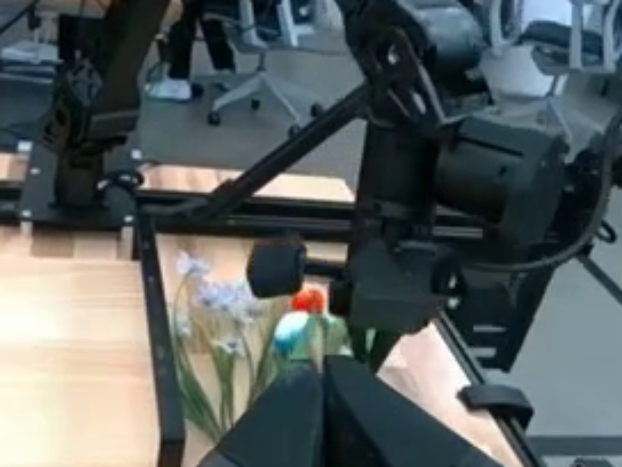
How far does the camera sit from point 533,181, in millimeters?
roughly 450 millimeters

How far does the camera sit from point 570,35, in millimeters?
roughly 3881 millimeters

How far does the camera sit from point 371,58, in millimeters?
roughly 484 millimeters

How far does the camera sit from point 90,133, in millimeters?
roughly 742 millimeters

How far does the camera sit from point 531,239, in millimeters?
roughly 472 millimeters

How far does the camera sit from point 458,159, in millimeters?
roughly 469 millimeters

